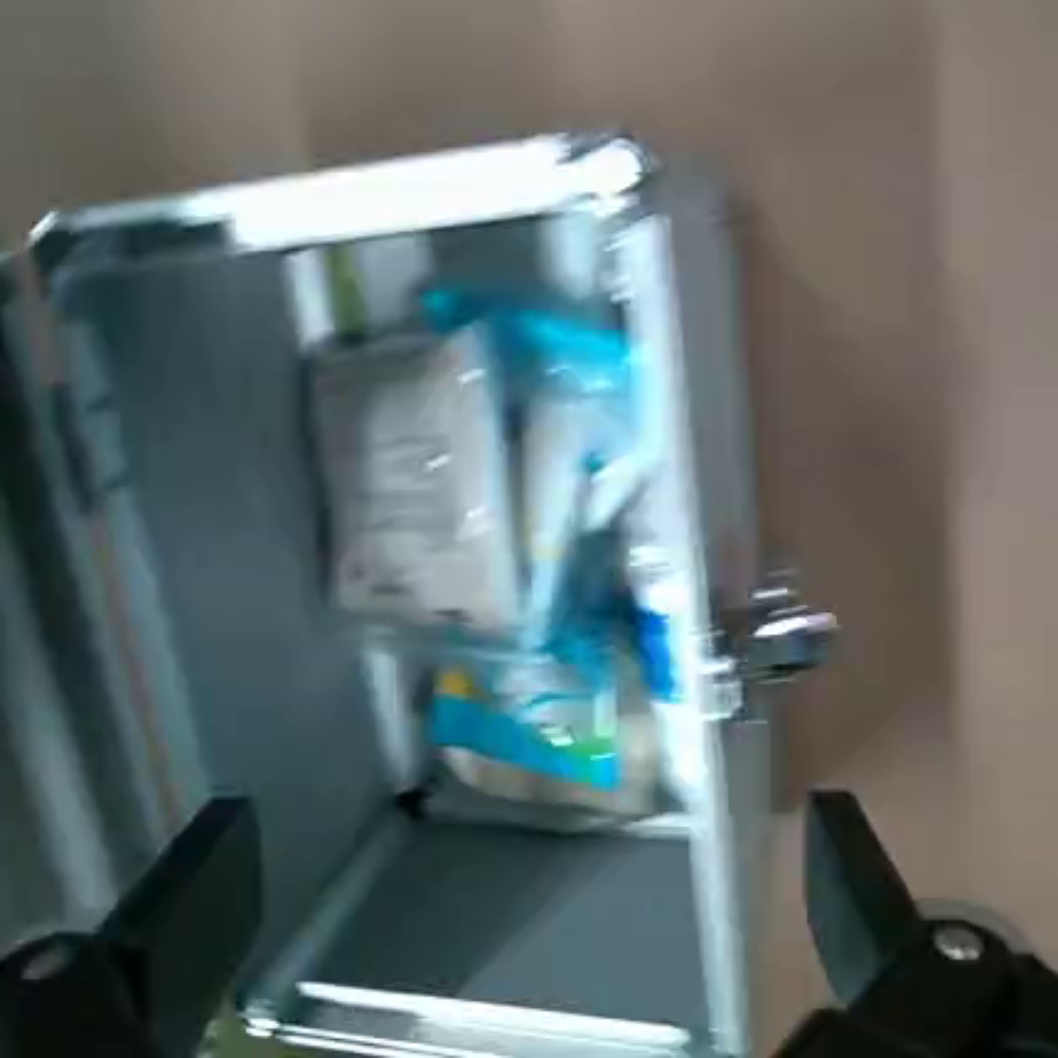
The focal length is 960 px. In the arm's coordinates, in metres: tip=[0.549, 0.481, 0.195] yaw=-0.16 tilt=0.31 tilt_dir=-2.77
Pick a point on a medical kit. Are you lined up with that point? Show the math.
Medical kit: at (677, 618)
Spot straight below the gripper: (715, 484)
Offset right in the picture ≈ 0.009 m (measured in the arm's xy plane; from this camera angle, the point appears left of the landing spot)
Offset up in the picture ≈ 0.001 m
Picture right, in the arm's axes = (cos(yaw), sin(yaw)) = (cos(-0.16), sin(-0.16)) = (0.987, -0.159)
Picture up, in the arm's axes = (-sin(yaw), cos(yaw)) = (0.159, 0.987)
Move = offset right × picture right + offset up × picture up = 0.009 × (0.987, -0.159) + 0.001 × (0.159, 0.987) = (0.009, 0.000) m
Goal = tip + move = (0.549, 0.481) + (0.009, 0.000) = (0.558, 0.481) m
Distance to move = √(0.009² + 0.000²) = 0.009 m
Lined up (within 0.02 m)? 0.009 < 0.02, so yes
